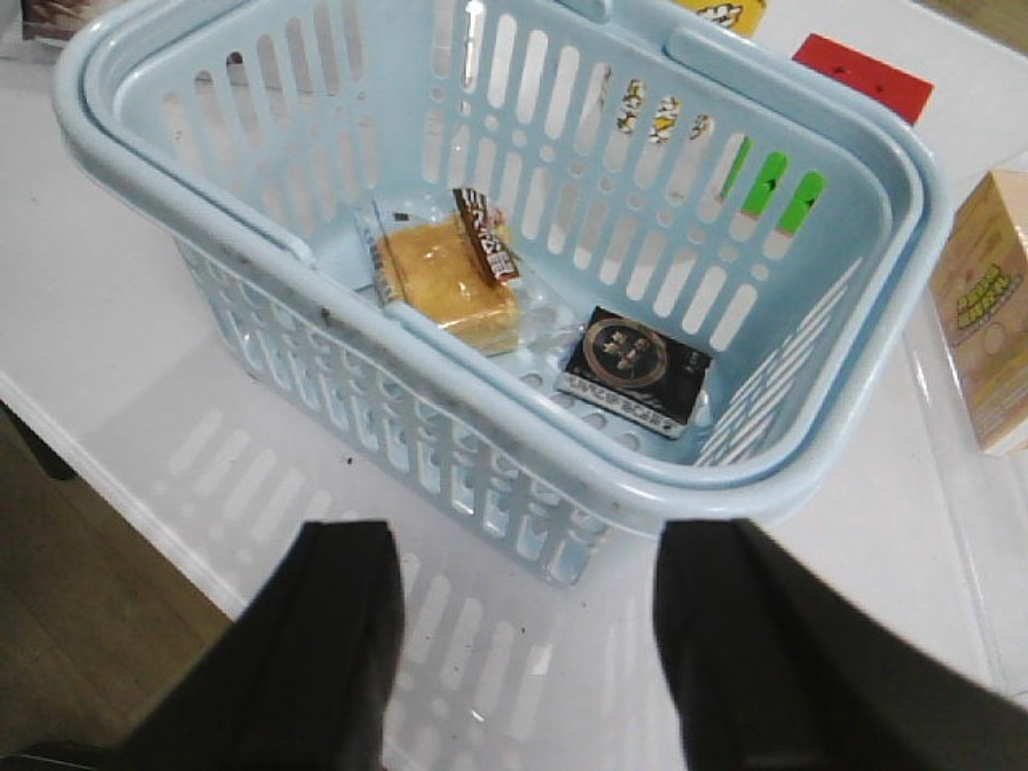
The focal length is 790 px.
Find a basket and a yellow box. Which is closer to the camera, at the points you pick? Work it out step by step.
Basket: pixel (691, 183), depth: about 39.9 cm
Yellow box: pixel (980, 289), depth: about 48.0 cm
Comparison: 39.9 < 48.0
Closer to the camera: basket
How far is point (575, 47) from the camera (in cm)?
38.6
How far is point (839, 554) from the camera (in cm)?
42.8
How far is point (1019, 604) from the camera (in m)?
0.42
